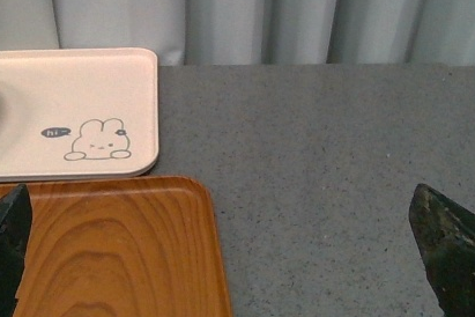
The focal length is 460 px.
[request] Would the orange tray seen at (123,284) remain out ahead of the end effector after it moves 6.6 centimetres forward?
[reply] yes
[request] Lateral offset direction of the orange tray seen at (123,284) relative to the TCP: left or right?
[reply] left
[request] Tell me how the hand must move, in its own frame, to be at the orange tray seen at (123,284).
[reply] 4.7 centimetres to the left / 22.7 centimetres down / 15.0 centimetres forward
